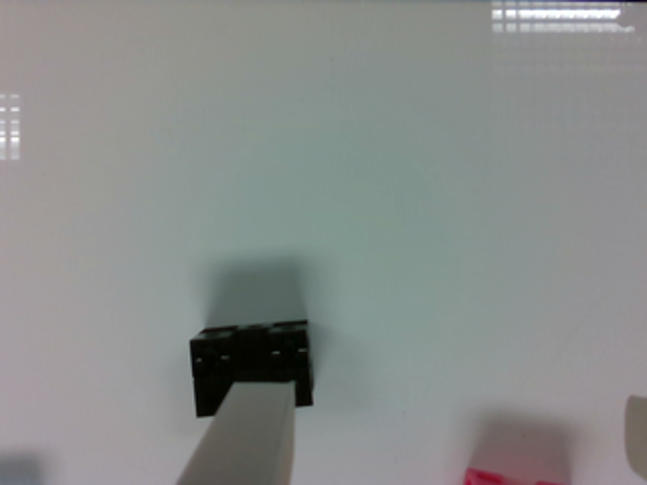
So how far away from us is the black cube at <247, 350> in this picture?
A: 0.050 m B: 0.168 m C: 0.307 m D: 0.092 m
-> C
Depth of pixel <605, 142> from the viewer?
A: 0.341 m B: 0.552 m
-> A
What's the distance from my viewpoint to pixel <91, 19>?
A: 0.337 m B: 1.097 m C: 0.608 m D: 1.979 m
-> A
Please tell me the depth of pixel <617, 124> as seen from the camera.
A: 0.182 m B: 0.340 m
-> B
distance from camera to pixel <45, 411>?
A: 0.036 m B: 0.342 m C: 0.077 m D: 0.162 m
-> B
